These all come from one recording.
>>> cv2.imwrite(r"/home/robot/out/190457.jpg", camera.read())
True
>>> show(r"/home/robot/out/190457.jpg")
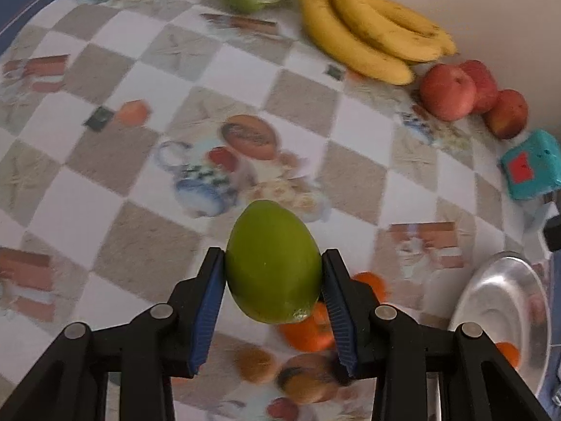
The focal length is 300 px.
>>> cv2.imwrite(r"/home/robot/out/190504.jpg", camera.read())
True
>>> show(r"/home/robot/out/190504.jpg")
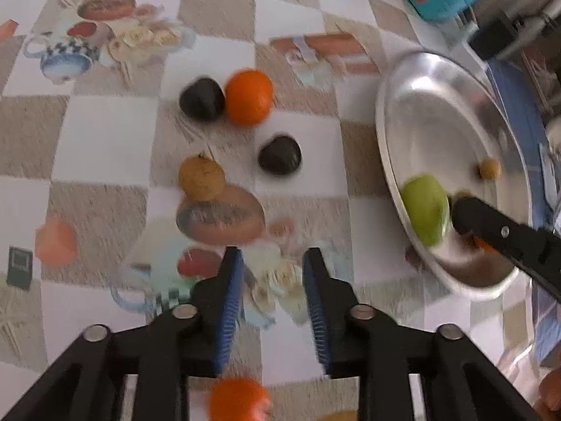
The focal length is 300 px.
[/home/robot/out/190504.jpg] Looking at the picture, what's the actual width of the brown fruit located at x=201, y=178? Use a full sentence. The true width of the brown fruit located at x=201, y=178 is 1.0 inches.
